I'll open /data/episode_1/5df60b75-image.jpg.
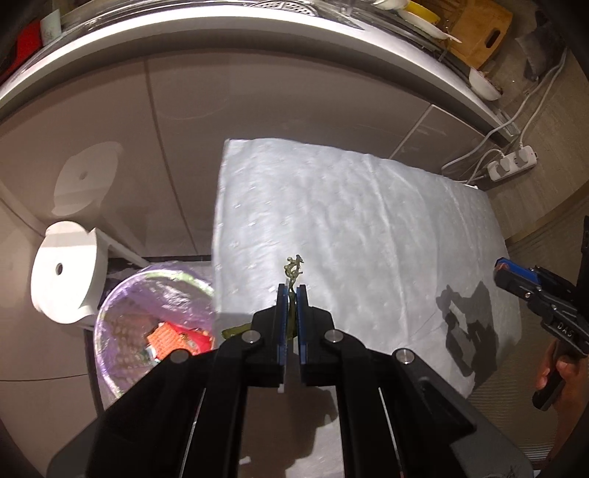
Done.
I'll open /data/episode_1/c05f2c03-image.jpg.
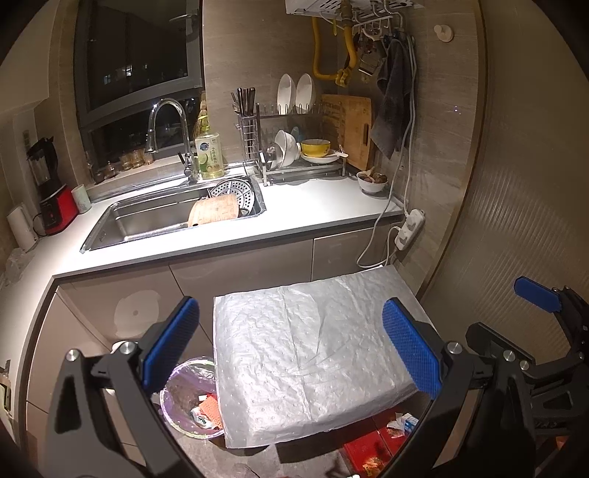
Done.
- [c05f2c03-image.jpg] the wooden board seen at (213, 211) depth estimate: 778 millimeters.
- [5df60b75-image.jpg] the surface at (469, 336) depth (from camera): 229 millimeters.
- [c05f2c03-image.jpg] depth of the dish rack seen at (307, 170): 905 millimeters.
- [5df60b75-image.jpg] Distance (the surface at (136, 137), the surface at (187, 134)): 94 millimeters.
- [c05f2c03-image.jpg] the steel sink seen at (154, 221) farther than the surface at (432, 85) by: 530 millimeters.
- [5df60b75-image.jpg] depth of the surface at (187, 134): 311 millimeters.
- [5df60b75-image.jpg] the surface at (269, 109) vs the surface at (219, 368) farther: The surface at (269, 109).
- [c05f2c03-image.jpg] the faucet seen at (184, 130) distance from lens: 837 millimeters.
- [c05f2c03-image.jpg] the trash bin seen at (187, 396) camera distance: 584 millimeters.
